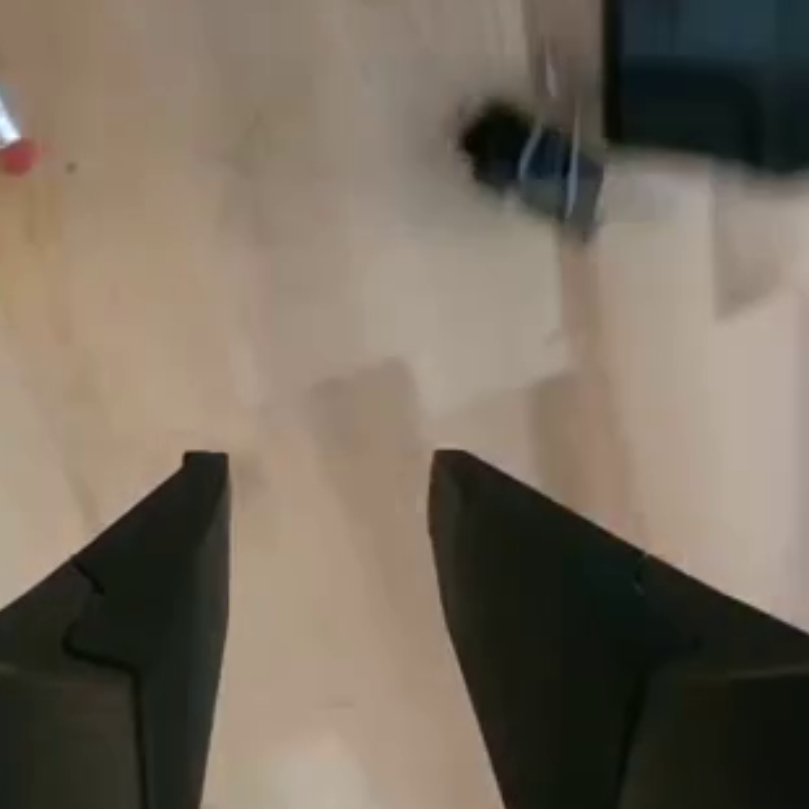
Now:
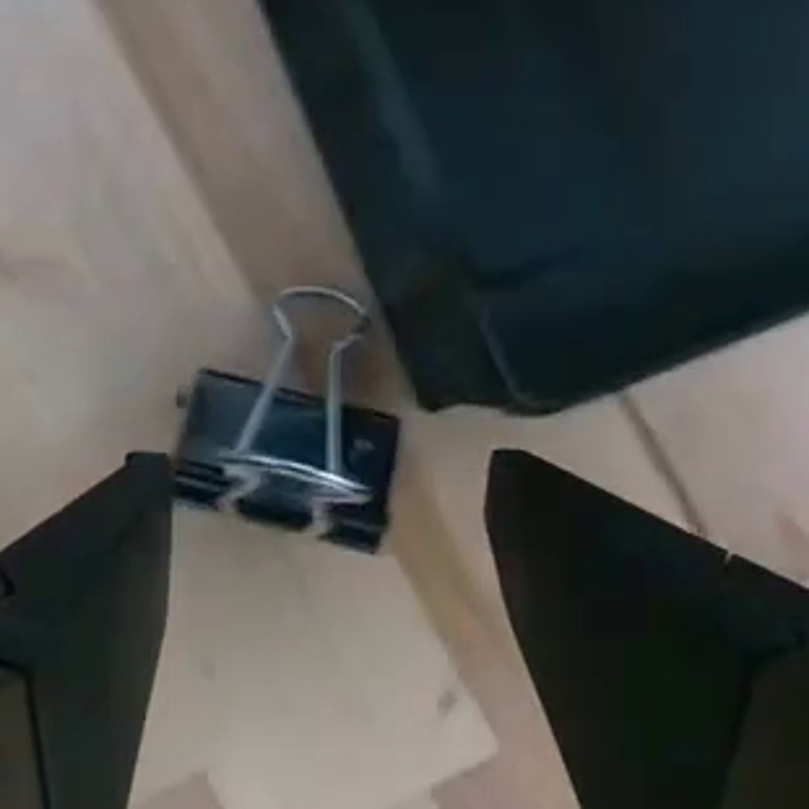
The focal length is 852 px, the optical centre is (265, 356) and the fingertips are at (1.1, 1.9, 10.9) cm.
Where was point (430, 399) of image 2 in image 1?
[618, 131]
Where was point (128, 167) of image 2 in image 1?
out of view
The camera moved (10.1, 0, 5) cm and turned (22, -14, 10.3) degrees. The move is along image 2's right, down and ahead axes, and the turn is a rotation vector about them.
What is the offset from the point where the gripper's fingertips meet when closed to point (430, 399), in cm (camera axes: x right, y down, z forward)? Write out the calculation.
Same point in image 1: (618, 131)
Lens distortion: small
With the camera's turn undone = (618, 131) rotated by (-22, 14, -10.3) degrees = (850, 371)
Shift in x = 850 - 430 = 420 px
Pixels from centre = 850 - 265 = 585 px
Depth = (focal length × move right - pixels from centre × move ahead) / shift = (852 × 10.1 - 585 × 5) / 420 = (8605.2 - 2925) / 420 = 5680.2 / 420 = 13.5 cm
Right of the camera = (x - centre x) × depth / focal length = (430 - 265) × 13.5 / 852 = 2.6 cm
Down from the camera = (y - centre y) × depth / focal length = (399 - 356) × 13.5 / 852 = 0.7 cm
From the fingertips = (right, down, depth) - fingertips = (2.6, 0.7, 13.5) - (1.1, 1.9, 10.9) = (1.5, -1.2, 2.6) cm
Between the fingers? no
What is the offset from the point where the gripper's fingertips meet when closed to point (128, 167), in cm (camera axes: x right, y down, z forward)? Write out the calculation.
Same point in image 1: out of view, so can't triangulate
Depth ≈ 13.9 cm
Right of the camera = (x - centre x) × depth / focal length = (128 - 265) × 13.9 / 852 = -2.2 cm
Down from the camera = (y - centre y) × depth / focal length = (167 - 356) × 13.9 / 852 = -3.1 cm
From the fingertips = (right, down, depth) - fingertips = (-2.2, -3.1, 13.9) - (1.1, 1.9, 10.9) = (-3.3, -5.0, 3.0) cm
Between the fingers? no
